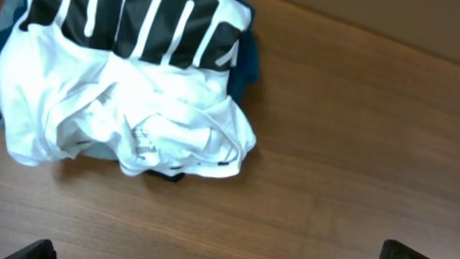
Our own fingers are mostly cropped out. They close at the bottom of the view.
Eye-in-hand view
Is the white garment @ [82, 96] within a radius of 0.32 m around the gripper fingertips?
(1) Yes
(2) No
(1)

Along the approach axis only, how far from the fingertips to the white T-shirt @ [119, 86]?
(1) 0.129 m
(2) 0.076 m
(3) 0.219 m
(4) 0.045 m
(3)

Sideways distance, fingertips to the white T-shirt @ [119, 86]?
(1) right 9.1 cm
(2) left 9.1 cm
(2)

